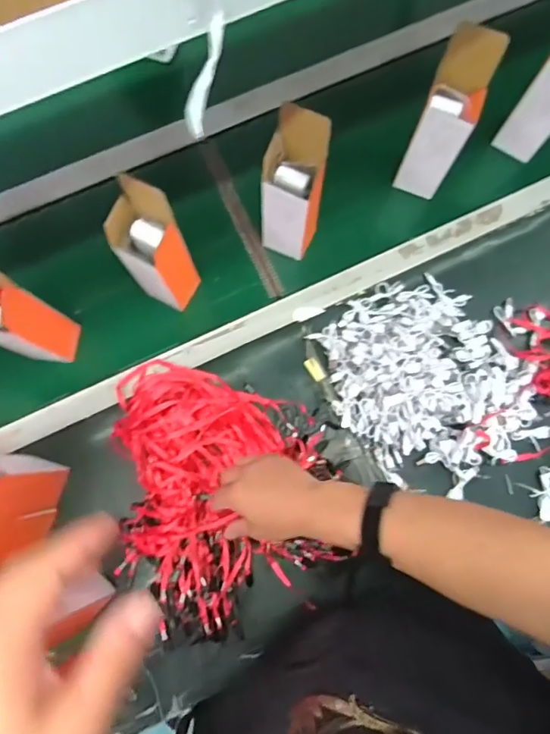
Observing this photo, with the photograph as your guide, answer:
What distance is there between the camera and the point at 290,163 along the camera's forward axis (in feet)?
1.932

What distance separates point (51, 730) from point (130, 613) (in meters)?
0.054

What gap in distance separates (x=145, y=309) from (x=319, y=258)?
29.7 cm

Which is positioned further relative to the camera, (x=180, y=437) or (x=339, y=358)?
(x=339, y=358)

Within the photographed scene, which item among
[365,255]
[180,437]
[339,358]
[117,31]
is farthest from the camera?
[365,255]

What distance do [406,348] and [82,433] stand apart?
48.4 cm

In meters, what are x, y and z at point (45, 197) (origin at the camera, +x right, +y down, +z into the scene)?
(-0.349, -0.257, 0.737)

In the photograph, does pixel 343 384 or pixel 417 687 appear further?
pixel 343 384

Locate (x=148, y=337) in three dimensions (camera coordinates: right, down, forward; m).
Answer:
(-0.211, -0.049, 0.813)

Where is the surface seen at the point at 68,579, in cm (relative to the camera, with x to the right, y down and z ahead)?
(-10.7, 11.0, 25.1)

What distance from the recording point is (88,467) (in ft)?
2.319

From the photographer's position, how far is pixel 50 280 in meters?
0.697

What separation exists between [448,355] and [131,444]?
463mm

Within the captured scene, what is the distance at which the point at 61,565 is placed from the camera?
0.251 metres

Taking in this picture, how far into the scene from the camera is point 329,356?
2.312ft

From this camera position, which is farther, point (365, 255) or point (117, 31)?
point (365, 255)

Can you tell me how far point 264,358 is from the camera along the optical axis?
71.2 cm

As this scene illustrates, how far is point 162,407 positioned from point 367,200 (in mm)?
450

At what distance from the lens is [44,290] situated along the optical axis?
69.8 cm

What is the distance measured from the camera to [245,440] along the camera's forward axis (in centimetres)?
66.2

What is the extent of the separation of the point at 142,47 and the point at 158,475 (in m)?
0.516

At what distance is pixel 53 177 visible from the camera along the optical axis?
0.736 metres

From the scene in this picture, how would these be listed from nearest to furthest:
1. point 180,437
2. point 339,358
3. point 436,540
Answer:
point 436,540
point 180,437
point 339,358
